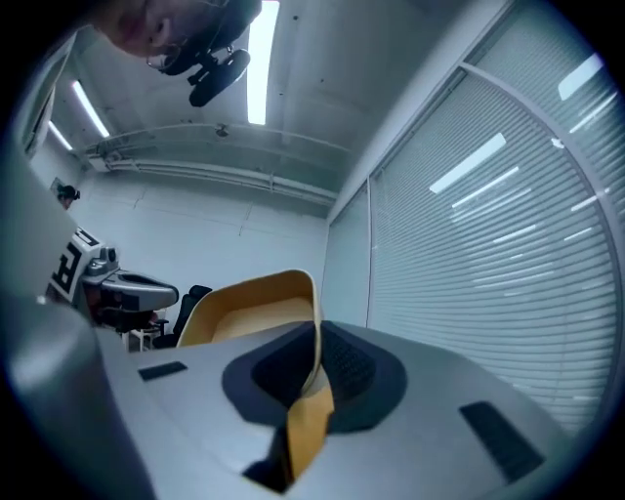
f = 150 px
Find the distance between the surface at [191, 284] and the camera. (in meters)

Maybe 1.795 meters.

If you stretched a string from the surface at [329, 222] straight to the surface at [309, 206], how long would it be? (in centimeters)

approx 61.4 centimeters

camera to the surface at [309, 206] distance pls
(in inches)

Somewhere near 106.6 inches.

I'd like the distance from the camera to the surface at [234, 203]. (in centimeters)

About 236.1 centimeters from the camera.

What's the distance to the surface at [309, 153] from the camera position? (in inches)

I'd say 87.3 inches.

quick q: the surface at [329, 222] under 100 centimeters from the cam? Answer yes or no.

no

